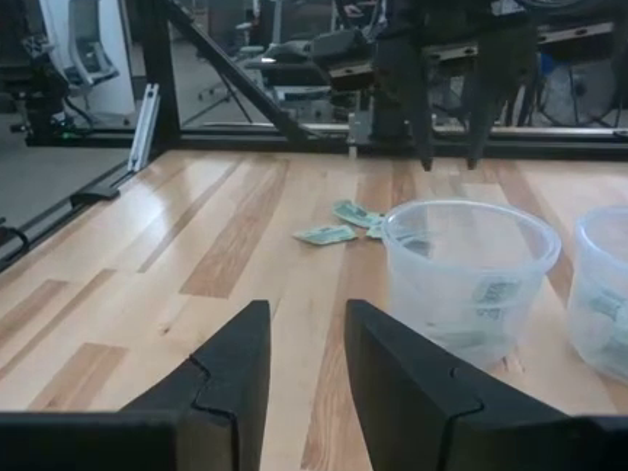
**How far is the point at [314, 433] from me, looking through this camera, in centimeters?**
27.5 cm.

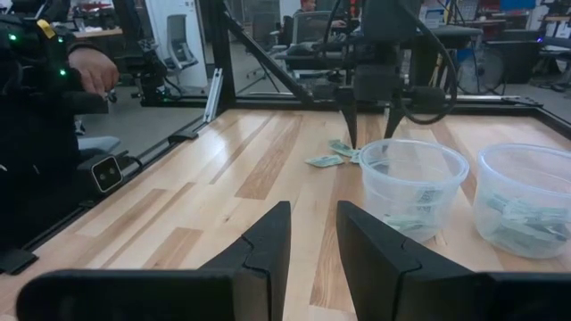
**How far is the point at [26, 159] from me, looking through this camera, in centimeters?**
39.7 cm.

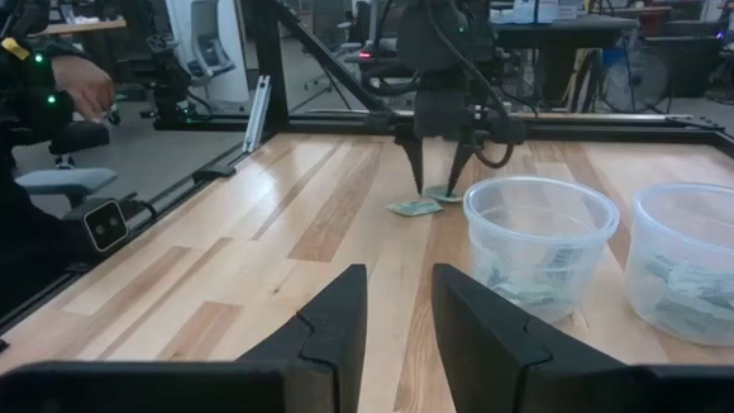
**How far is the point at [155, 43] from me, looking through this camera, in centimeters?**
73.9 cm.

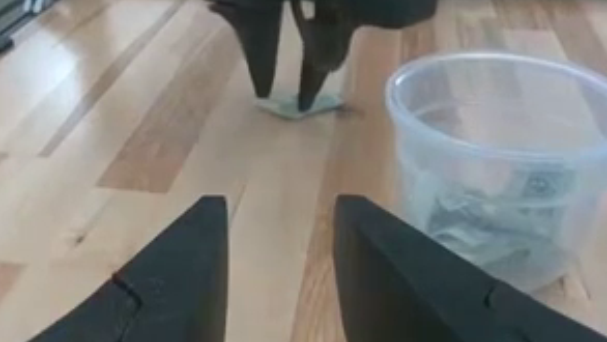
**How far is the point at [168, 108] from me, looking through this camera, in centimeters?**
48.6 cm.

